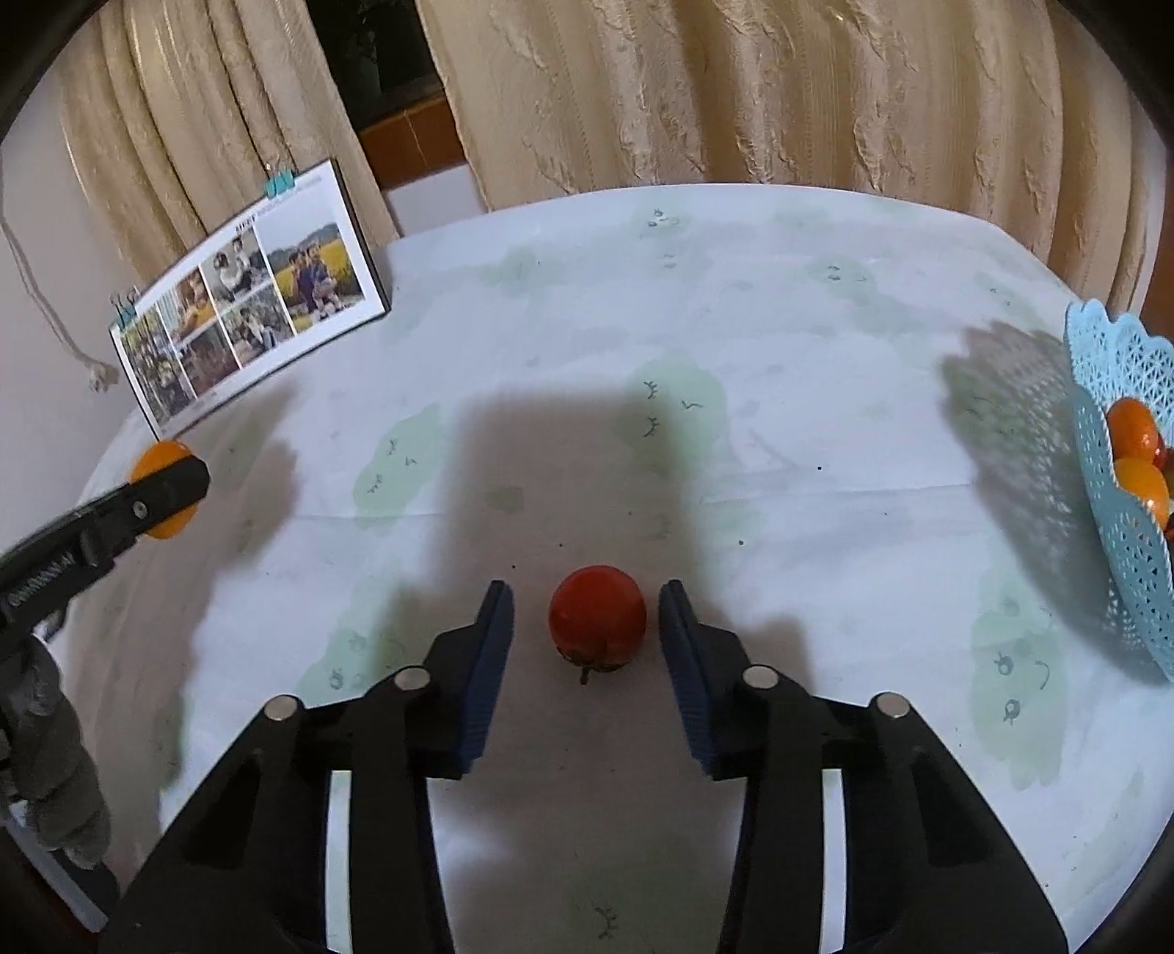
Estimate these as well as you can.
<question>Not the length, the width: how wide is the red tomato at <596, 607>?</question>
<answer>1.0 inches.</answer>
<question>What's the camera depth reading for the red tomato at <596, 607>?</question>
<answer>4.3 inches.</answer>
